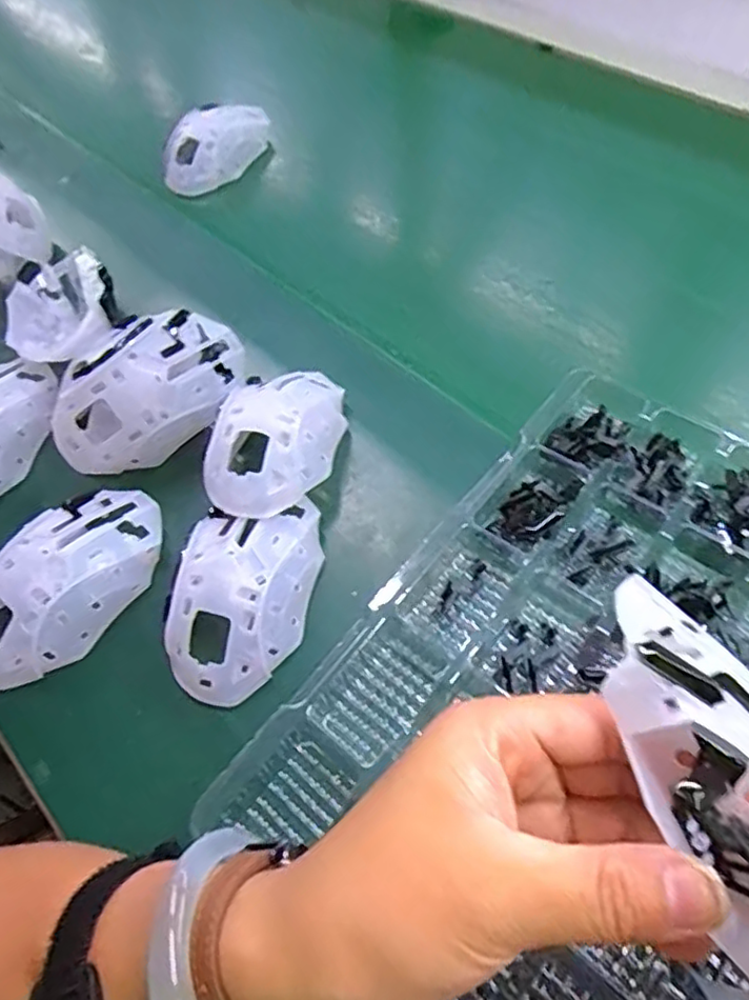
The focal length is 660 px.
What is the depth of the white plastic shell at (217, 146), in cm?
57.7
